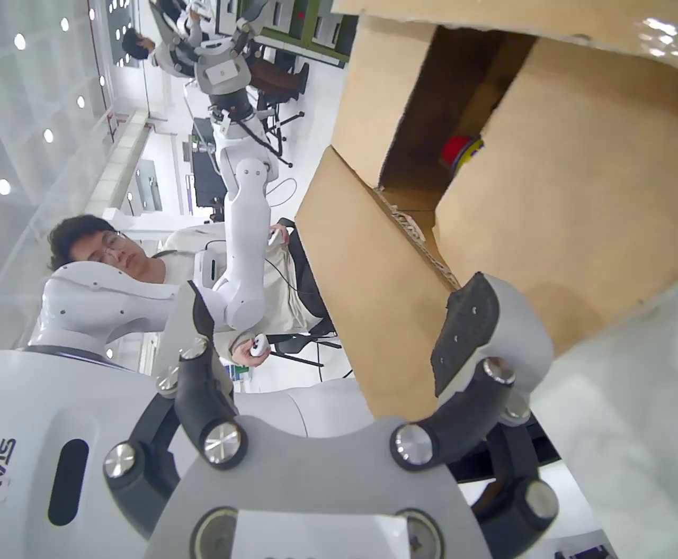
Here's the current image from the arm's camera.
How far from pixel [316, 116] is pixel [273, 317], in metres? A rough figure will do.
2.11 metres
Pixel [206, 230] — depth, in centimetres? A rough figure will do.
98 centimetres
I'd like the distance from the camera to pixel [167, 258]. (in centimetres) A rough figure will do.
90 centimetres
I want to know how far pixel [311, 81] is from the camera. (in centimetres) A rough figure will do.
244 centimetres
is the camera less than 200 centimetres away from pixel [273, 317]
Yes
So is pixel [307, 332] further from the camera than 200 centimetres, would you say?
No
